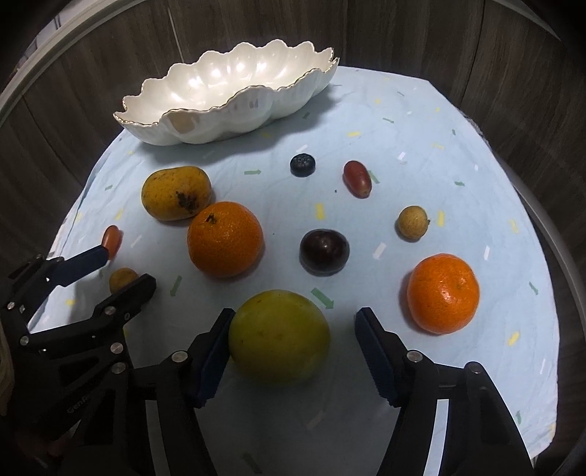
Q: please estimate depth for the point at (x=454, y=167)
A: 0.176 m or so.
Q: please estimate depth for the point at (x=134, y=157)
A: 0.215 m or so.
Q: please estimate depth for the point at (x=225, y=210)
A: 0.120 m or so.
